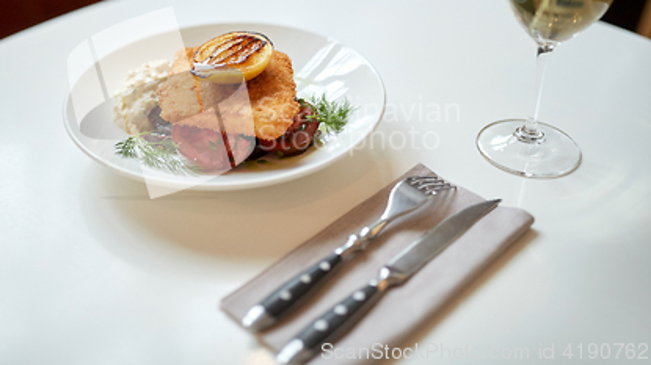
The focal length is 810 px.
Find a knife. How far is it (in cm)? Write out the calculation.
Position in the image: (381, 284)
Endpoints: (280, 362), (499, 201)
Span in pixels = √((499 - 280)² + (362 - 201)²) = 272 px
Actual span ≈ 17.6 cm
Depth = focal length × actual span / span in pixels = 810 × 17.6 / 272 = 52.4 cm
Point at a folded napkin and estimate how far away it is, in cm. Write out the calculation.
Position in the image: (372, 259)
Endpoints: (237, 321), (529, 215)
Span in pixels = √((529 - 237)² + (321 - 215)²) = 311 px
Actual span ≈ 20.9 cm
Depth = focal length × actual span / span in pixels = 810 × 20.9 / 311 = 54.4 cm
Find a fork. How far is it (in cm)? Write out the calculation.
Position in the image: (342, 254)
Endpoints: (247, 328), (436, 177)
Span in pixels = √((436 - 247)² + (328 - 177)²) = 242 px
Actual span ≈ 15.9 cm
Depth = focal length × actual span / span in pixels = 810 × 15.9 / 242 = 53.2 cm
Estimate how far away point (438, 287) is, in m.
0.533
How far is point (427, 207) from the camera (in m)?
0.595
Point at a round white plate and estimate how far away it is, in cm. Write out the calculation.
Position in the image: (309, 75)
Endpoints: (65, 116), (381, 94)
Span in pixels = √((381 - 65)² + (116 - 94)²) = 317 px
Actual span ≈ 27.3 cm
Depth = focal length × actual span / span in pixels = 810 × 27.3 / 317 = 69.8 cm
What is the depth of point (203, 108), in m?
0.625
